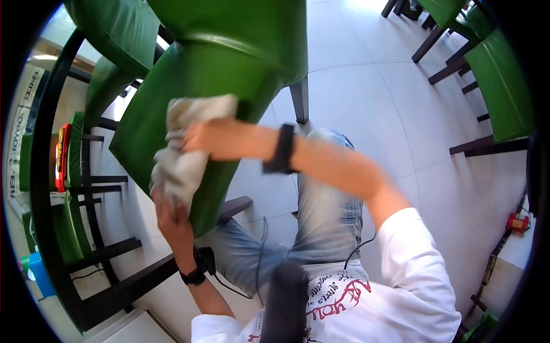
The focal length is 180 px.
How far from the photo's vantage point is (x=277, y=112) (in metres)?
0.74

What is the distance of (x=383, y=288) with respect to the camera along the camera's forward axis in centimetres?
16.3

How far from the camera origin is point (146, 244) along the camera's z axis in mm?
921

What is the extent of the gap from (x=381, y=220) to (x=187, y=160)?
320mm

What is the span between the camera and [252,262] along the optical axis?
0.45 meters

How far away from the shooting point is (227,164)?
1.106 feet

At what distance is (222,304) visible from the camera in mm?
312

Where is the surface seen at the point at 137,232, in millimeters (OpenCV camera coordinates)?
(-933, 411, 920)

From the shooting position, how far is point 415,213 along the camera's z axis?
192mm

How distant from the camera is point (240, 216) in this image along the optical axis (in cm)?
76.3

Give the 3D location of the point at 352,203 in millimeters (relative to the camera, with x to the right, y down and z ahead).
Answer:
(195, 70, 386)

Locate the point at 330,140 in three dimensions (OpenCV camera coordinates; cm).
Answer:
(14.2, -8.1, 40.3)

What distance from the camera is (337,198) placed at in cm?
38.5
